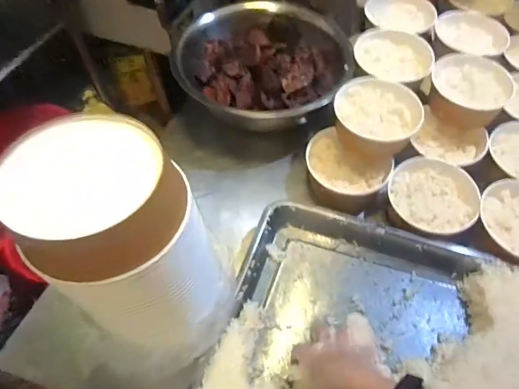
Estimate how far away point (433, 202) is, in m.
0.700
